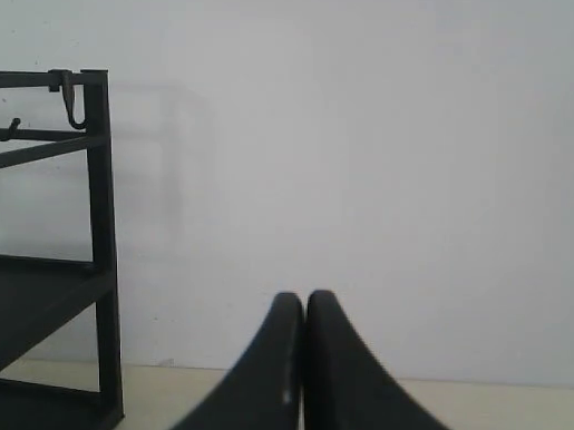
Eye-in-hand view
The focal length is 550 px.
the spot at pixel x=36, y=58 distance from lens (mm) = 661
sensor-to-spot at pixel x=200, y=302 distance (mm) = 730
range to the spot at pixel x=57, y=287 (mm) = 559
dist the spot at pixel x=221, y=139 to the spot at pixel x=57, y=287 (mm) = 242
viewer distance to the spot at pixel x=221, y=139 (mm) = 664
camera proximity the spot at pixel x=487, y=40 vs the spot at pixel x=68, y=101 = spot at pixel x=68, y=101
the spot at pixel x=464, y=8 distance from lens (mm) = 591
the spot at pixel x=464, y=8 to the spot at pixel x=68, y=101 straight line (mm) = 420
